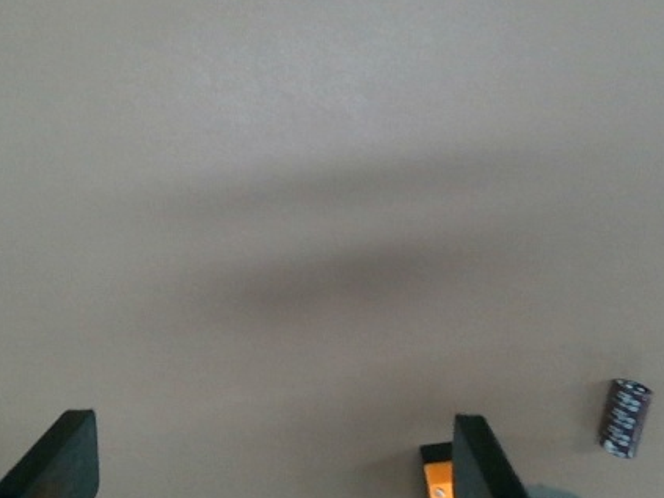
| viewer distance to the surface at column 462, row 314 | 55 cm |
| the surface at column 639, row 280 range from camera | 54 cm |
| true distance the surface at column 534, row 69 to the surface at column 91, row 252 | 41 cm |
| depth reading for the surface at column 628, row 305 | 55 cm |
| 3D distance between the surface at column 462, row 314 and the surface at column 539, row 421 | 13 cm |
